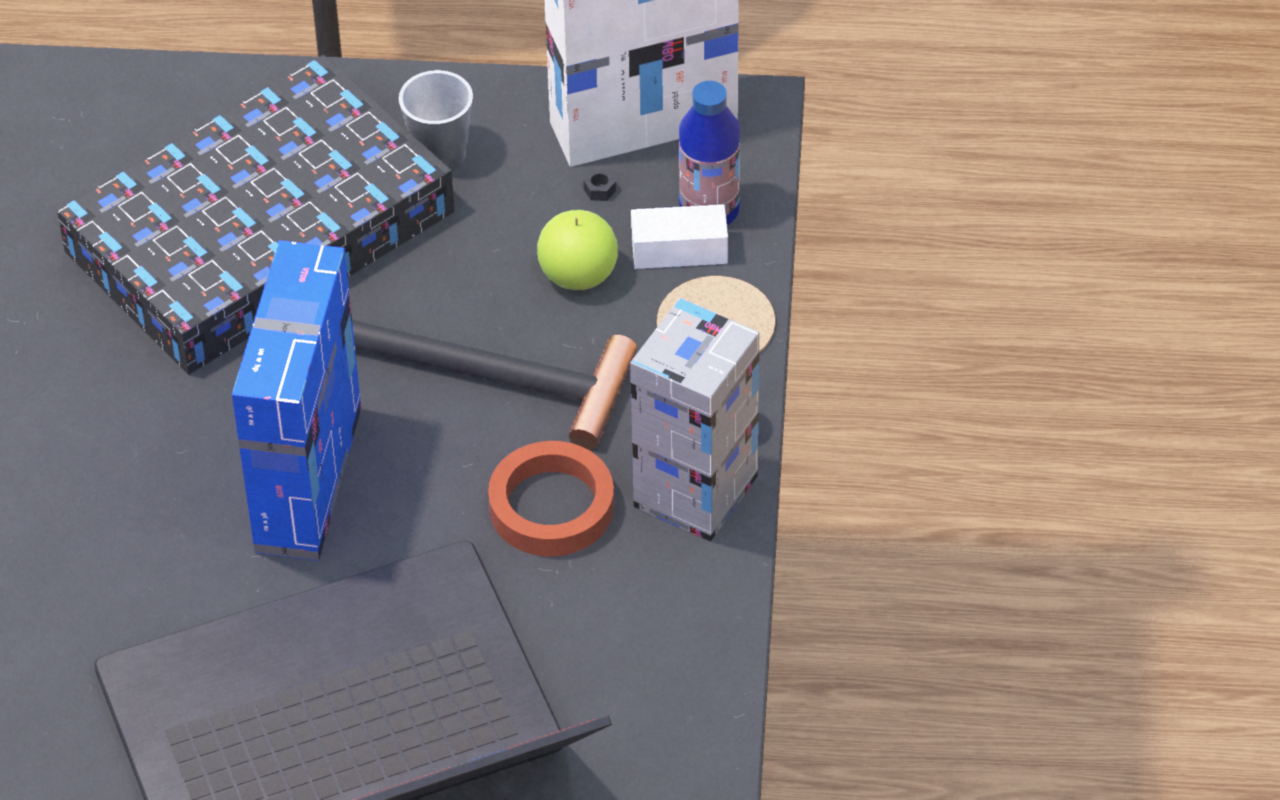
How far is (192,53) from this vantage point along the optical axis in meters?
3.75

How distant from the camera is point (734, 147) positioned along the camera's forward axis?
3.53m

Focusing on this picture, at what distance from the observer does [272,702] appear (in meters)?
3.26

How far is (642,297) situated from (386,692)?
48.1 centimetres

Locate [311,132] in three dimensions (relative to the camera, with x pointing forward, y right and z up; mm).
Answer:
(3605, -294, 240)

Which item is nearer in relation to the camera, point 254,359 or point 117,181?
point 254,359

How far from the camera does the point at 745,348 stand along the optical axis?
128.37 inches

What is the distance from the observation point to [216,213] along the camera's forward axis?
3544 millimetres

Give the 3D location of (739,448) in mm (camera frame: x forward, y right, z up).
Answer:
(3345, 83, -40)

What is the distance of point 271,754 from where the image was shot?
322.9cm

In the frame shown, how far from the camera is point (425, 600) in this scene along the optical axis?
3.33 metres

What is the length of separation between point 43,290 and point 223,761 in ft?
1.81

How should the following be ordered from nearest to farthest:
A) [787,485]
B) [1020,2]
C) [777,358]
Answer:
1. [777,358]
2. [787,485]
3. [1020,2]

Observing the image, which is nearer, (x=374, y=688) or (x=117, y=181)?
(x=374, y=688)

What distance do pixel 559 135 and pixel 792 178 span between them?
0.709 feet

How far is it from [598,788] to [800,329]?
4.765ft

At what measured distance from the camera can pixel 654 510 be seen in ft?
11.11
